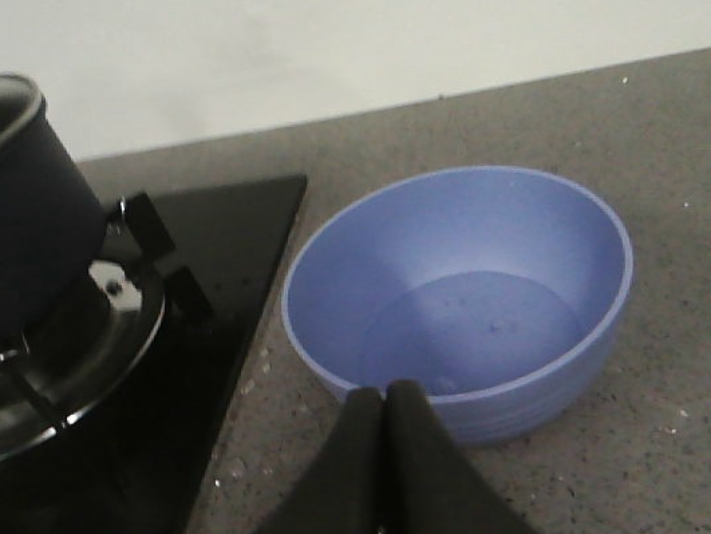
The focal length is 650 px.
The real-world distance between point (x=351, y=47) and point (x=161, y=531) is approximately 16.2 in.
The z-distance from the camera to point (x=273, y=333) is 15.1 in.
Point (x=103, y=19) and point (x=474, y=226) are 15.9 in apart.
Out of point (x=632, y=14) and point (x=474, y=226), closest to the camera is point (x=474, y=226).
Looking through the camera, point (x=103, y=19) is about 22.2 in away.
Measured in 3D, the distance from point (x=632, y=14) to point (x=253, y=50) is 12.5 in.
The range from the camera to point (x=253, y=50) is 22.5 in.
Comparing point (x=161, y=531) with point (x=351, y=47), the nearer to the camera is point (x=161, y=531).
